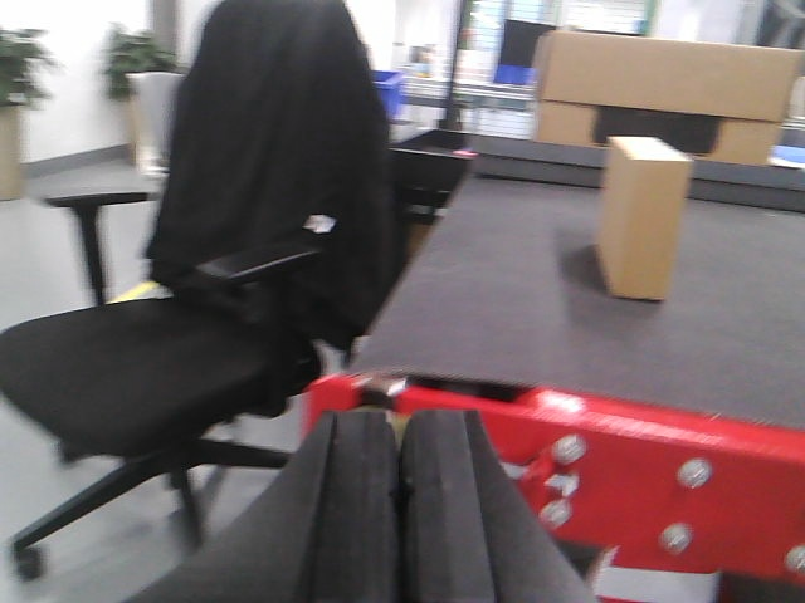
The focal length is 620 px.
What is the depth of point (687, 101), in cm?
115.1
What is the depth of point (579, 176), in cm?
117.2
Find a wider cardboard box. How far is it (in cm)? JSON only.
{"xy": [720, 93], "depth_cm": 114.3}
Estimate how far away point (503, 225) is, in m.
0.914
